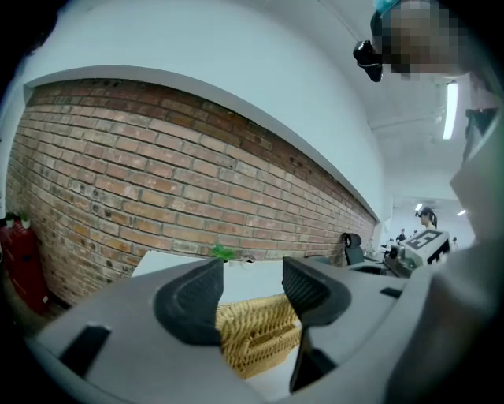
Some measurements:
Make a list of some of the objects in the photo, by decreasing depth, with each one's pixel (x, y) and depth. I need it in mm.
black office chair: [353, 252]; 918 mm
green plant: [219, 251]; 433 mm

